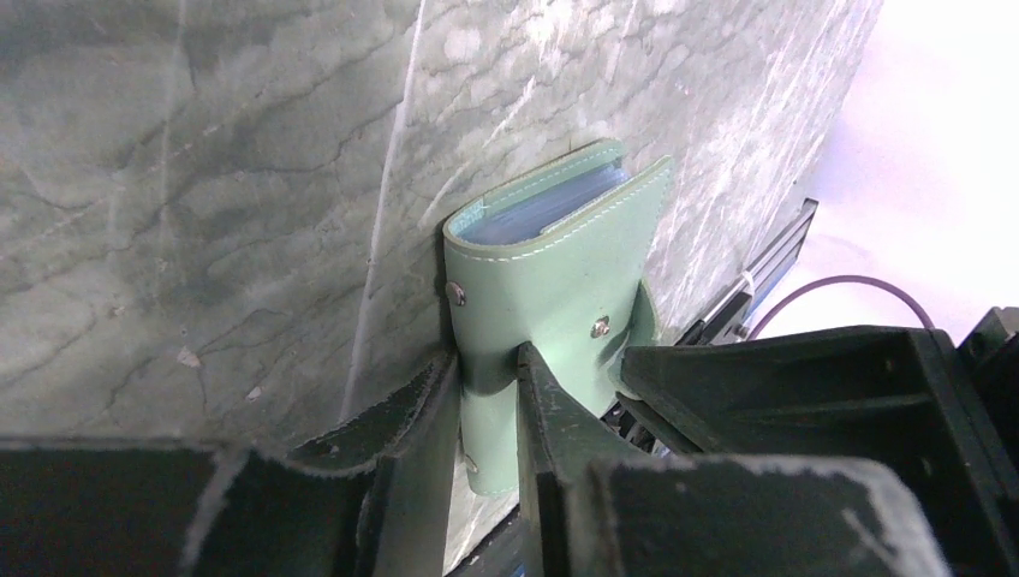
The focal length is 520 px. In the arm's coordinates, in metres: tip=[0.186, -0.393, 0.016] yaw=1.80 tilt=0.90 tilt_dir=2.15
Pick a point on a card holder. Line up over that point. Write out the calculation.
Card holder: at (546, 247)
Going straight down, the gripper lands at: (463, 338)
Error right in the picture ~ 0.004 m
Error up in the picture ~ 0.039 m
Picture right, in the arm's axes = (cos(yaw), sin(yaw)) = (cos(1.80), sin(1.80)) = (-0.227, 0.974)
Picture up, in the arm's axes = (-sin(yaw), cos(yaw)) = (-0.974, -0.227)
Move = error right * picture right + error up * picture up = 0.004 * (-0.227, 0.974) + 0.039 * (-0.974, -0.227) = (-0.039, -0.005) m
Goal = tip + move = (0.186, -0.393) + (-0.039, -0.005) = (0.147, -0.398) m
Length of the move = sqrt((-0.039)**2 + (-0.005)**2) = 0.039 m
Lined up before moving (within 0.02 m)? 0.039 >= 0.02, so no
